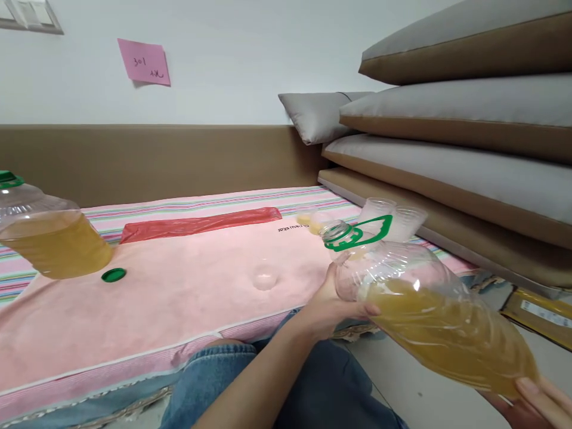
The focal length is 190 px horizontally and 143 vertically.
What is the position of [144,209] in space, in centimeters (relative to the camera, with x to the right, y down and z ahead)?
(-54.8, -2.7, 68.6)

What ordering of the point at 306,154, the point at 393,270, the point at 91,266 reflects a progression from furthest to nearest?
1. the point at 306,154
2. the point at 91,266
3. the point at 393,270

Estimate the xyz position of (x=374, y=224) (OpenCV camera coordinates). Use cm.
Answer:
(21.6, 3.3, 49.7)

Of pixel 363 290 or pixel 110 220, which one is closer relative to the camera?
pixel 363 290

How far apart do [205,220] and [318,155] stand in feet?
2.323

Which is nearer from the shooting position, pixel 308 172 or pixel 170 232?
pixel 170 232

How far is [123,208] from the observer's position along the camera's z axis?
0.687m

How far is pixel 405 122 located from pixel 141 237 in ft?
2.717

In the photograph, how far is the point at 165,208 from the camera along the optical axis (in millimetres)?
698

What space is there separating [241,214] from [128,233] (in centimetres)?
33.7

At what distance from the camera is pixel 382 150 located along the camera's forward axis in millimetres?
656

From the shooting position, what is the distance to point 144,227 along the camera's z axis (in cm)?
53.4

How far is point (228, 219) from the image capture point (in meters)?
0.602

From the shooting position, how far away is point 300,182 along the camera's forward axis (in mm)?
962

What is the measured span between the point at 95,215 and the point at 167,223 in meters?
0.332

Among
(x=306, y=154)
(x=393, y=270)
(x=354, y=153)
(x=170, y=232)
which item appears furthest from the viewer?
(x=306, y=154)

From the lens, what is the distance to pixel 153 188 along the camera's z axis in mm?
807

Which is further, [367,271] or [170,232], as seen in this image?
[170,232]

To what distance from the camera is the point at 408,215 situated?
1.649ft

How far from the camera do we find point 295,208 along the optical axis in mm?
663

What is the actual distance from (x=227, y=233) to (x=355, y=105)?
0.660 metres

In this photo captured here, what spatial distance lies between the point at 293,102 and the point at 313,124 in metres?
0.156

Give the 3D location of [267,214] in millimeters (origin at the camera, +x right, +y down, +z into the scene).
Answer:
(-65, 1, 643)
